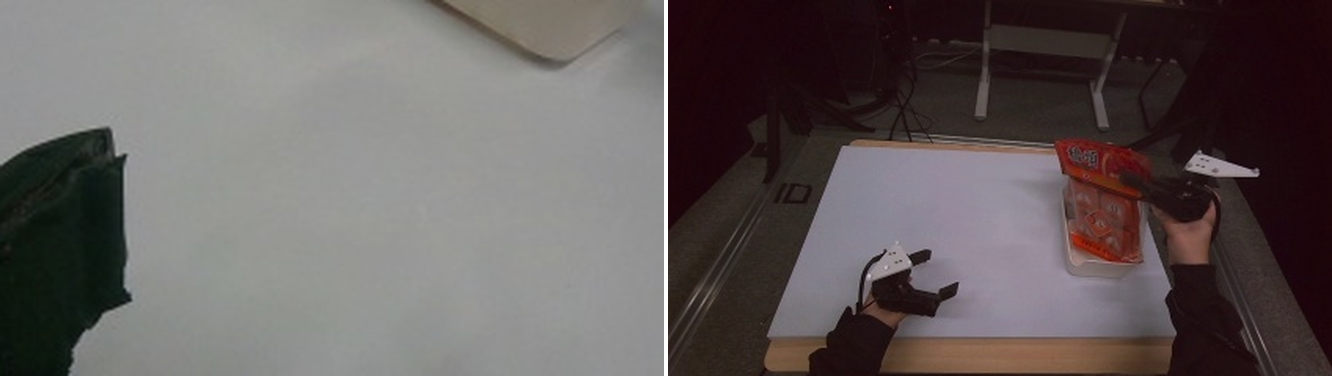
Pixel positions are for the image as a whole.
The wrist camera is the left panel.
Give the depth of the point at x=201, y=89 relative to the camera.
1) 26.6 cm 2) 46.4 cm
1)

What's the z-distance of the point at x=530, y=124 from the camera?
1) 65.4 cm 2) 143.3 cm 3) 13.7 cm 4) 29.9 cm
4)

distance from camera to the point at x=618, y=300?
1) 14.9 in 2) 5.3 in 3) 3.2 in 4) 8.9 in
4)

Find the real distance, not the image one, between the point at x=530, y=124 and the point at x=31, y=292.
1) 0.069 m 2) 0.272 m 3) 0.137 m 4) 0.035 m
2)

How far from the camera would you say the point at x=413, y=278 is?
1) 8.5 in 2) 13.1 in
1)

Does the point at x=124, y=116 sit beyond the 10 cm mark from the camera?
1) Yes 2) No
1)

